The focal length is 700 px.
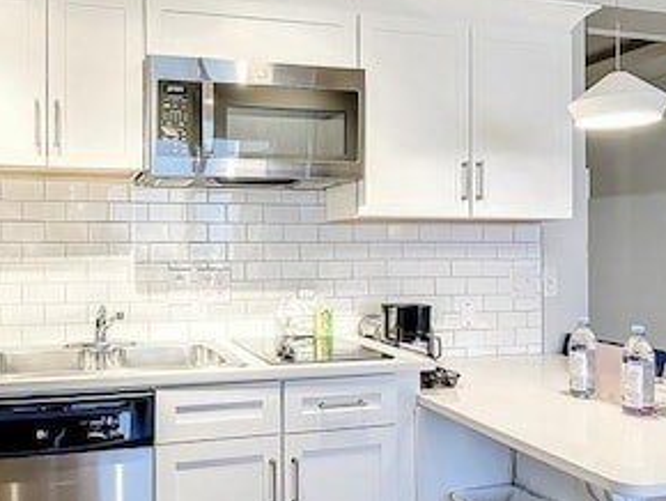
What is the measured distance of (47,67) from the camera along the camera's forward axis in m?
2.24

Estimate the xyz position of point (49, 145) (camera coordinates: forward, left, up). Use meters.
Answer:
(2.25, 0.95, 0.35)

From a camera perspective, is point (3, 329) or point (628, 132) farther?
point (628, 132)

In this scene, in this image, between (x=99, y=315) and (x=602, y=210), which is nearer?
(x=99, y=315)

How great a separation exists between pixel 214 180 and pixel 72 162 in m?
0.50

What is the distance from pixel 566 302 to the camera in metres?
3.37

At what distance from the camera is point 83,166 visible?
90.7 inches

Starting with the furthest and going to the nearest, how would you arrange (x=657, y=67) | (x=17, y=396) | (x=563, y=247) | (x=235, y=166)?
(x=657, y=67) → (x=563, y=247) → (x=235, y=166) → (x=17, y=396)

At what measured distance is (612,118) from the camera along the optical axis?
217cm

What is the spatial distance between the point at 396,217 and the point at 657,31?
2.20 metres

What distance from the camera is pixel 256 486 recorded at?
7.43 feet

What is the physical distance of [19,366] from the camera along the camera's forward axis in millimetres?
2480

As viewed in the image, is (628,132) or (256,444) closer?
(256,444)

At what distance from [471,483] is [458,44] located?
1.65m

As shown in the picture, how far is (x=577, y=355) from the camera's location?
7.94 ft

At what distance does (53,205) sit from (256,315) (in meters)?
0.91

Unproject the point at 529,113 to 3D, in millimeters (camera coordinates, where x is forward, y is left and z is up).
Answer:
(2971, -785, 564)

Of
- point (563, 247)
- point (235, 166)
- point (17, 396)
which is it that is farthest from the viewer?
point (563, 247)

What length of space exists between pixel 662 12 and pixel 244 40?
2.31 m

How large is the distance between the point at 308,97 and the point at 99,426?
4.34 ft

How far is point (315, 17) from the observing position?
2586mm

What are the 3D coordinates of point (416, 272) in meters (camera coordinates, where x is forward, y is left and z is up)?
(3.13, -0.35, -0.09)

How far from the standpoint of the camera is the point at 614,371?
2.35 m
